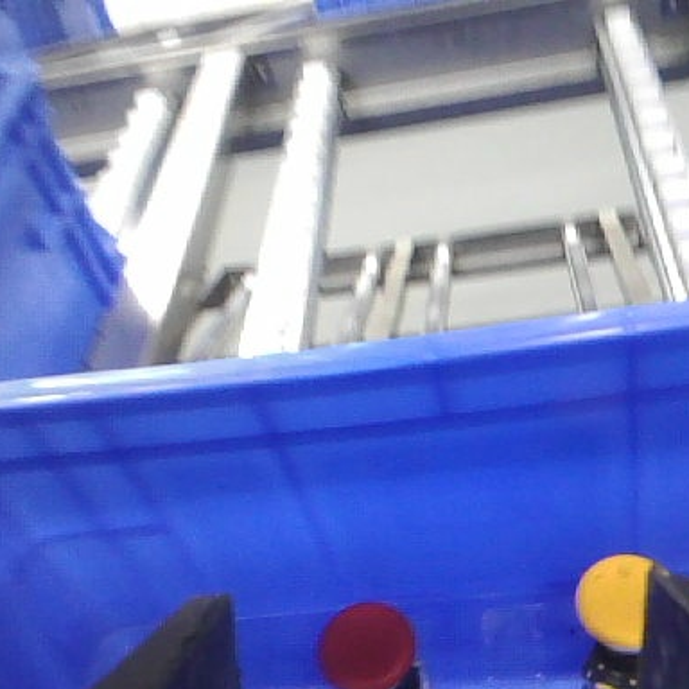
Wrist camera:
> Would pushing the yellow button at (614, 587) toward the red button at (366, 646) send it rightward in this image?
no
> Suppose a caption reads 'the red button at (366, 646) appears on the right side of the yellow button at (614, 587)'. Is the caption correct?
no
